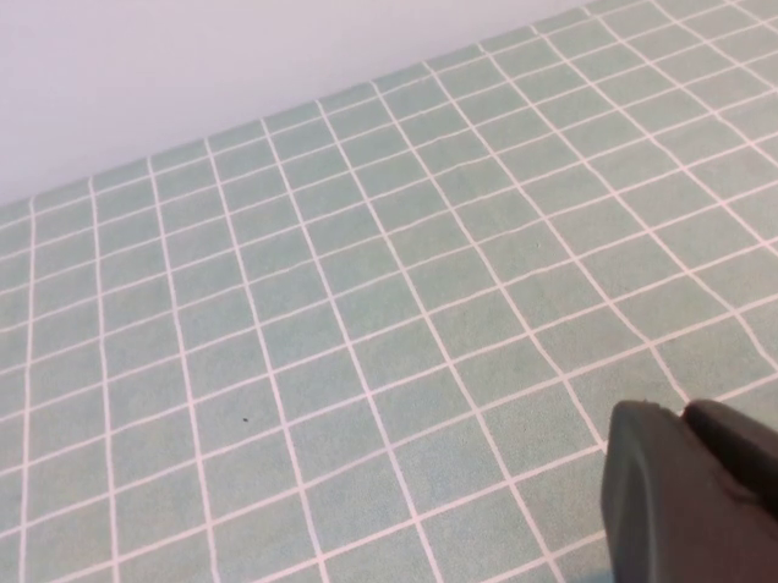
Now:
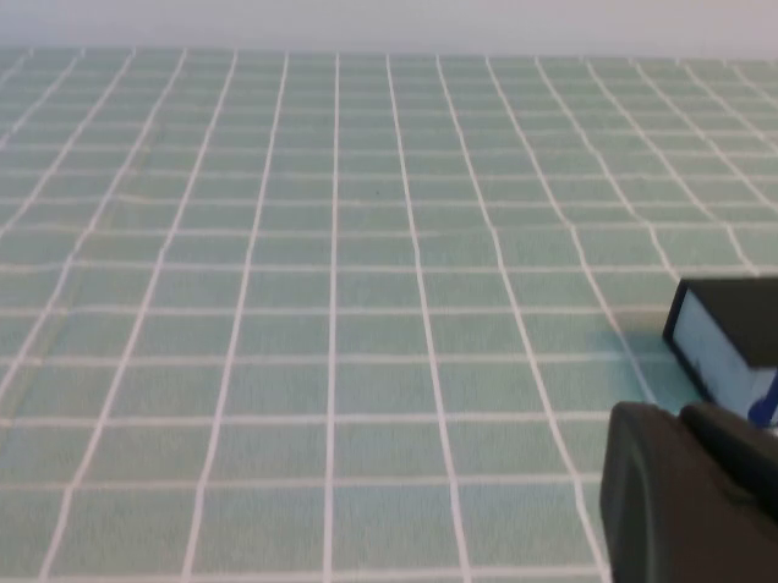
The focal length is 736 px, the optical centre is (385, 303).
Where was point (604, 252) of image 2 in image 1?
[524, 441]
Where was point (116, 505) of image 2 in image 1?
out of view
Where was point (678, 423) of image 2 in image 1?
on the gripper
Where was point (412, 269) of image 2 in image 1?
[314, 561]
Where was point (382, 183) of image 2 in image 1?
[249, 402]
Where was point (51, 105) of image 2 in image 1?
out of view
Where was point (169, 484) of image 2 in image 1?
out of view
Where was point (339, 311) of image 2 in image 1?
out of view
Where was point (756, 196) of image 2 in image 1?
[670, 264]
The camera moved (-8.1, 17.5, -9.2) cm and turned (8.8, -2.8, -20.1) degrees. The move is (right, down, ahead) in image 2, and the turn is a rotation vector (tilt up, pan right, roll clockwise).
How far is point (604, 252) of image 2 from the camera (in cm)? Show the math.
In image 1: (524, 441)
Lens distortion: small
Corrected for the turn = (524, 441) rotated by (-8.8, 2.8, 20.1) degrees = (489, 611)
Shift in y = 611 - 252 = 359 px
Pixels from centre = 611 - 303 = 308 px
Depth = (focal length * move down - pixels from centre * move ahead) / shift = (736 * 17.5 - 308 * (-9.2)) / 359 = (12880 - (-2833.6)) / 359 = 15713.6 / 359 = 43.8 cm
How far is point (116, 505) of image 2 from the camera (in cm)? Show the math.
In image 1: out of view, so can't triangulate
Depth ~ 28.1 cm
